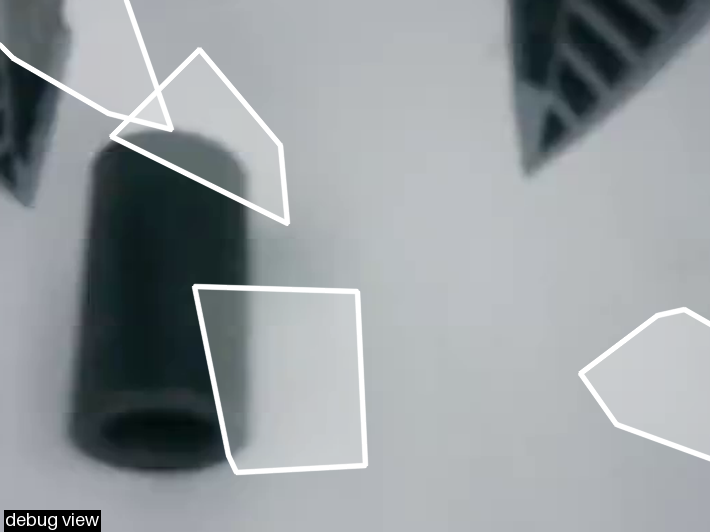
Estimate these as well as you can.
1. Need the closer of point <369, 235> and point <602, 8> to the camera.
point <602, 8>
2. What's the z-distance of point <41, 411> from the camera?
about 19.8 cm
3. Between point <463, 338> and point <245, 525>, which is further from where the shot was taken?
point <245, 525>
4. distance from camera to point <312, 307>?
about 17.0 cm
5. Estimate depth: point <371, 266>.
about 16.2 cm
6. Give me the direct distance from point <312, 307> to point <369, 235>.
about 2.8 cm
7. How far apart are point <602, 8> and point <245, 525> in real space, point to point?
about 20.1 cm
